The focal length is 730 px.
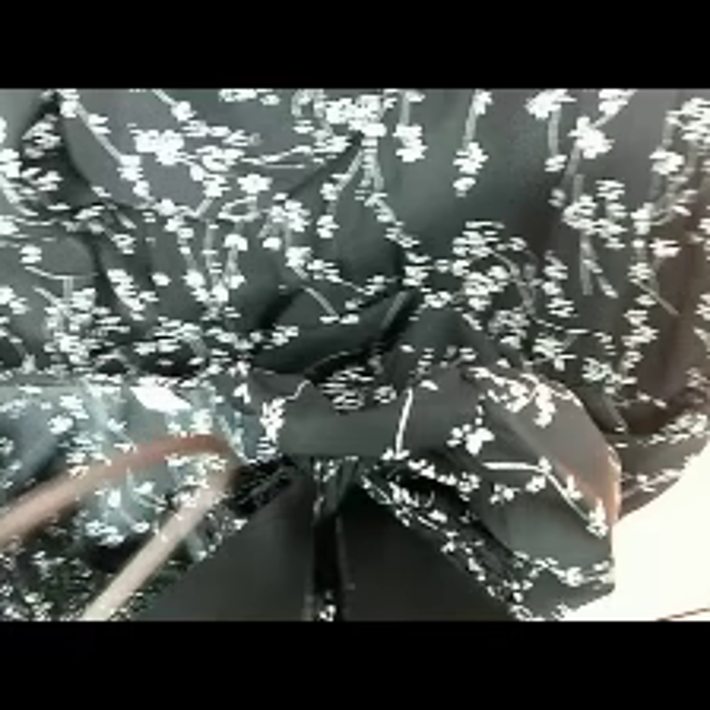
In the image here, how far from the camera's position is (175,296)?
0.30 m

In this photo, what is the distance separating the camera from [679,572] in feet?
0.95

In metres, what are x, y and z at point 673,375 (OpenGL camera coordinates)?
(0.130, 0.007, -0.260)

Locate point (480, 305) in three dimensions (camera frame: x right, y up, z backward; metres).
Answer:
(0.064, 0.034, -0.274)

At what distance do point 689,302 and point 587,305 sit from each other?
0.117ft

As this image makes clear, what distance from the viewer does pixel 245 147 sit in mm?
255

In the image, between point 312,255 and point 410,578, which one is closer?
point 410,578

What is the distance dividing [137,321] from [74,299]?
2.9 cm

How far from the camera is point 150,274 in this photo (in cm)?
30.0

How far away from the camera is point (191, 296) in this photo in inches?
11.67

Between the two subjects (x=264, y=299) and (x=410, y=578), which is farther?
(x=264, y=299)

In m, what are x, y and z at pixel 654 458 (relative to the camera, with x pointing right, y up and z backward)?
(0.120, -0.022, -0.254)

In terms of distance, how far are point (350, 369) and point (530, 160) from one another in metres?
0.10

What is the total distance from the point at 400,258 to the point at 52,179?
0.14m

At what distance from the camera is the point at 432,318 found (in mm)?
275

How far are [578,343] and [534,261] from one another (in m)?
0.03

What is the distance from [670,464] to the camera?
25.6 centimetres

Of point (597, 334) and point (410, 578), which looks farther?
point (597, 334)

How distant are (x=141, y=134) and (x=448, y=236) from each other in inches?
4.58

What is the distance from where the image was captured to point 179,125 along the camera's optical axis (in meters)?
0.25

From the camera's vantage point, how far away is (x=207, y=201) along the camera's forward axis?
0.26 m
